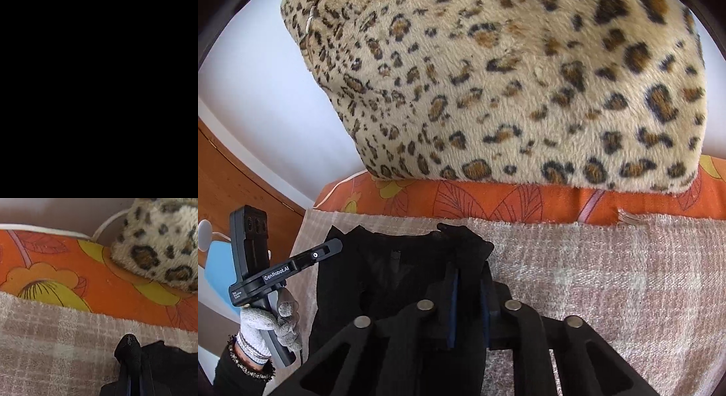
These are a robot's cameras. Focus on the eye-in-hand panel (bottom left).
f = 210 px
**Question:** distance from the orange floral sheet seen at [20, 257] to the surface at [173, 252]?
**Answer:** Close to 13.3cm.

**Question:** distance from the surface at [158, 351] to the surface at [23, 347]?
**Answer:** Close to 9.6cm.

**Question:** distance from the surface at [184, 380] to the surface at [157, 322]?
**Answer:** Close to 5.5cm.

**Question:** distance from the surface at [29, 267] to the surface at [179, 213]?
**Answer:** Close to 13.3cm.

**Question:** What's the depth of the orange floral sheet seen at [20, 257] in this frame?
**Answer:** Looks like 16.8cm.

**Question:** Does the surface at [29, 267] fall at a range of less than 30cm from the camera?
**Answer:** Yes.

